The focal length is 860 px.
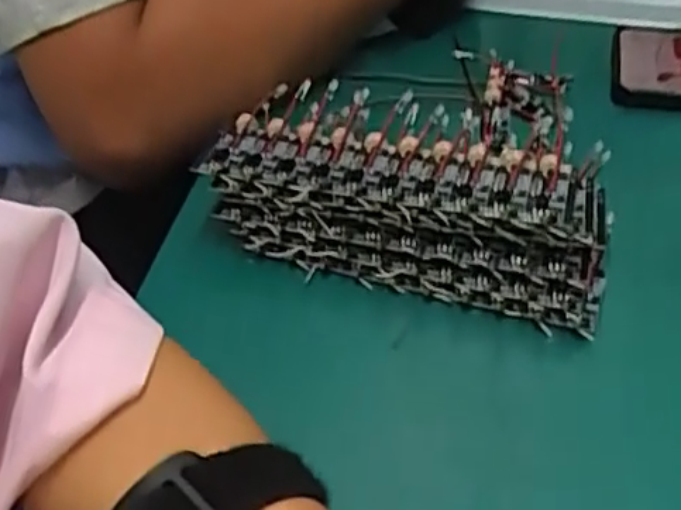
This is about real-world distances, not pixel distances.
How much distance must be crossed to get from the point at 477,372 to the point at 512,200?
0.07 meters

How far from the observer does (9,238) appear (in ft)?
0.75

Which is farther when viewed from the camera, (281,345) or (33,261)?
(281,345)

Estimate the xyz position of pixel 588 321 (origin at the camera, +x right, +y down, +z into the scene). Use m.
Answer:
(0.100, 0.027, 0.349)

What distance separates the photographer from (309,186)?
371 millimetres

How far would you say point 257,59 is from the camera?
0.51m

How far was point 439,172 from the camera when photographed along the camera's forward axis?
37.6cm

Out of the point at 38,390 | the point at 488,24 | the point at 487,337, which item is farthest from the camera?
the point at 488,24

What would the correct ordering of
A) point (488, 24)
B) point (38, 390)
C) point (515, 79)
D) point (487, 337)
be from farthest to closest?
point (488, 24) > point (515, 79) > point (487, 337) > point (38, 390)

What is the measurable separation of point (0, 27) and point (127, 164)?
9.4 centimetres

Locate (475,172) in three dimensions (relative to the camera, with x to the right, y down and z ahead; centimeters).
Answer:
(5.9, -3.6, 37.4)

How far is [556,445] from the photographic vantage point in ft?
1.18

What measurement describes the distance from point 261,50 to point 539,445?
0.28 m

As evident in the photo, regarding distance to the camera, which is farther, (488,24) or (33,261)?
(488,24)

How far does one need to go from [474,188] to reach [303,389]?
11.5 cm

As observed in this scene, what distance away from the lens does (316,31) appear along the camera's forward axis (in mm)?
530

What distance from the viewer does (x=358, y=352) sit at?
37.0 centimetres

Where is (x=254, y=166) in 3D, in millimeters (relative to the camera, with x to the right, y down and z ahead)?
(-38, -39, 379)

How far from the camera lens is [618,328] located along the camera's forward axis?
361 mm

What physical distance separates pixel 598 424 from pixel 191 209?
19.9 centimetres

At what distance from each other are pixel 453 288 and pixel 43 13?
0.812ft

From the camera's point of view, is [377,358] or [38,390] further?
[377,358]

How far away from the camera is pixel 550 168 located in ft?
1.22
